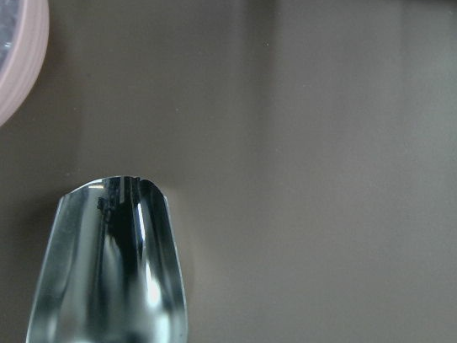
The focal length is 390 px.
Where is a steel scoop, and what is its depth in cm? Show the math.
Location: (111, 284)
Endpoints: (45, 259), (178, 259)
Apparent span = 178 - 45 = 133 px
True span: about 8.2 cm
Depth = focal length * true span / apparent span = 390 * 8.2 / 133 = 24.0 cm
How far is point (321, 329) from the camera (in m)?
0.29
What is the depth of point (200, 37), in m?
0.28
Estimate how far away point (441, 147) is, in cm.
30.0
